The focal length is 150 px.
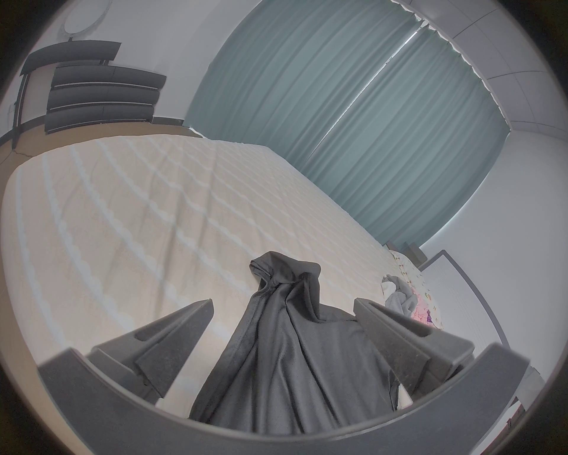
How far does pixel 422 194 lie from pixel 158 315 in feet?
6.56

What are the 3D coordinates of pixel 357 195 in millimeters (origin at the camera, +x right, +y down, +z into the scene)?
(756, -325, 1456)

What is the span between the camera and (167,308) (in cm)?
14.2

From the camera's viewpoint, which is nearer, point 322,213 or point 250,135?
point 322,213

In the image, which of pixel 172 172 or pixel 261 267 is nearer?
pixel 261 267

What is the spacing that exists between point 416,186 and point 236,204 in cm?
175.0

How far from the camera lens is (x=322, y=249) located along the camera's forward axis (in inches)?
19.02

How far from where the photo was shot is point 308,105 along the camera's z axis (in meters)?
1.20

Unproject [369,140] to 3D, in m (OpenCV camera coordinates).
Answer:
(0.800, -0.808, 1.202)

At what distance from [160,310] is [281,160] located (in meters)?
1.14

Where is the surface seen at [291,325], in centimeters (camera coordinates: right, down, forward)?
(1.3, 15.5, 21.9)

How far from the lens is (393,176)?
1.27 meters

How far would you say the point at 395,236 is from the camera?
5.023 ft

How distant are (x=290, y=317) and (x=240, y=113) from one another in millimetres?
1846

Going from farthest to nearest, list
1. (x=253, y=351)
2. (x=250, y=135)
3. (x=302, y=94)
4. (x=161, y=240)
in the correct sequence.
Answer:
(x=250, y=135) → (x=302, y=94) → (x=161, y=240) → (x=253, y=351)

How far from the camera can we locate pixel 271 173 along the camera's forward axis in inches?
28.53

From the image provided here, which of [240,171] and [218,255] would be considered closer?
[218,255]

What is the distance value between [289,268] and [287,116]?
1552 millimetres

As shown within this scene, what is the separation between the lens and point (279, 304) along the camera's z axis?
221mm

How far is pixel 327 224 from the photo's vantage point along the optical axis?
68.9 centimetres

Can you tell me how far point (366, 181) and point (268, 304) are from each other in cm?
154.2

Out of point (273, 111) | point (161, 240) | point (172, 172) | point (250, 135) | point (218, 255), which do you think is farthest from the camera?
point (250, 135)

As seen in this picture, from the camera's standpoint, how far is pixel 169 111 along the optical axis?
124.8 centimetres
